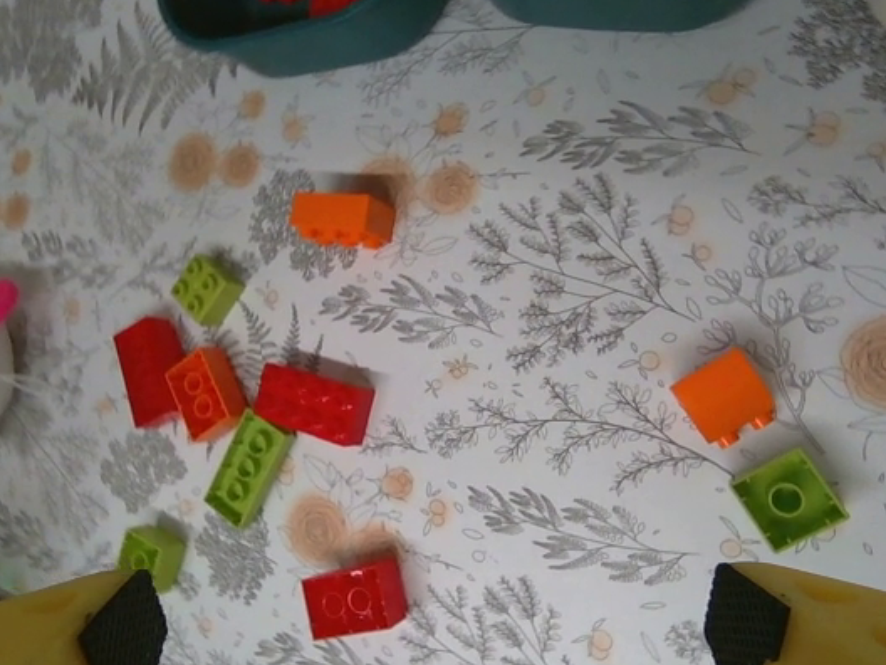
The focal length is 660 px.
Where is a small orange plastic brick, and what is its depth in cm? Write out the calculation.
Location: (722, 395)
Opposite edges: (692, 423), (760, 377)
Apparent size = √((760 − 692)² + (423 − 377)²) = 82 px
Actual size ≈ 3.2 cm
Distance from the camera = focal length × actual size / apparent size = 660 × 3.2 / 82 = 25.8 cm
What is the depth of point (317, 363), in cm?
38.0
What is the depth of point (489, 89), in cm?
35.1
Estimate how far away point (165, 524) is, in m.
0.415
